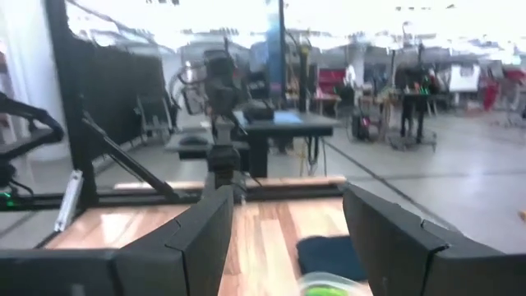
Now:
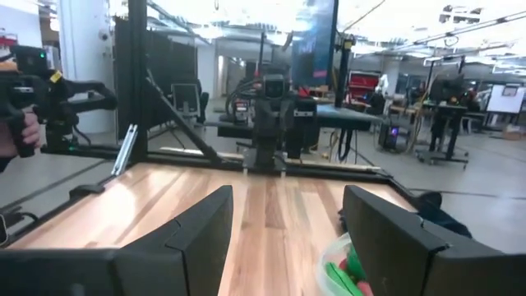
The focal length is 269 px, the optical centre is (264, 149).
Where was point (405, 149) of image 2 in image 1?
[378, 137]
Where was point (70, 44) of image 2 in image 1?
[20, 69]
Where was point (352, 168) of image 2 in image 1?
[315, 183]
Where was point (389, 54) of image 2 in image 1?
[353, 47]
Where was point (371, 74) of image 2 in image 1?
[338, 67]
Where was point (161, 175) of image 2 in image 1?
[114, 220]
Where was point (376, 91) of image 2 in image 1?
[345, 84]
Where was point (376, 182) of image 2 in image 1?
[339, 195]
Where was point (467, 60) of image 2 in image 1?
[425, 45]
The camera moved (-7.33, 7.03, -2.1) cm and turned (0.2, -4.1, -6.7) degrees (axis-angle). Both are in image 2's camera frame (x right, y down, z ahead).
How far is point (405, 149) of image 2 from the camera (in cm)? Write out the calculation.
Match in image 1: (378, 137)
Lens distortion: small
Corrected for the turn = (378, 137) rotated by (-0.2, 4.1, 6.7) degrees = (402, 153)
Disparity in y = 153 - 149 = 4 px, too small to triangulate
Depth ~ 517.5 cm
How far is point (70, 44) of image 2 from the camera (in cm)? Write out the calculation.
Match in image 1: (20, 69)
Lens distortion: small
Corrected for the turn = (20, 69) rotated by (-0.2, 4.1, 6.7) degrees = (63, 49)
Disparity in x = 63 - 70 = -7 px, too small to triangulate
Depth ~ 345.2 cm
